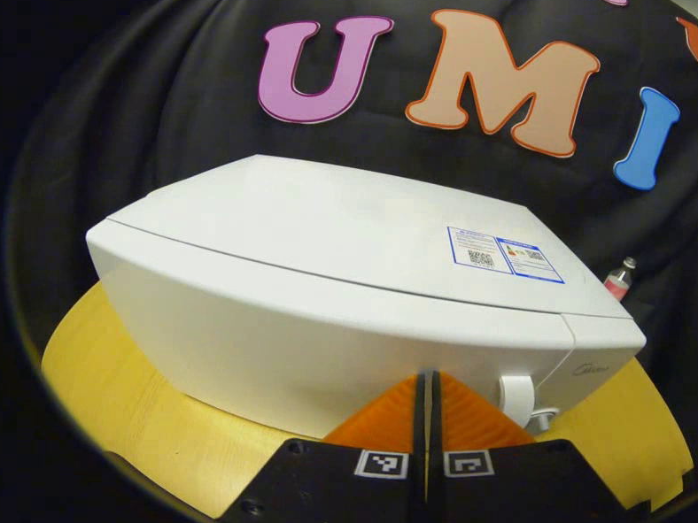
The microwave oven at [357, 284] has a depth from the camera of 14 cm.
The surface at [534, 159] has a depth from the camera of 41 cm.
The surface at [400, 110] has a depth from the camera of 45 cm.
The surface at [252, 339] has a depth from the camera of 14 cm.
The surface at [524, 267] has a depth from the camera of 16 cm.
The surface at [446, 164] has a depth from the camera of 48 cm.
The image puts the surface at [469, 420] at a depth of 9 cm.
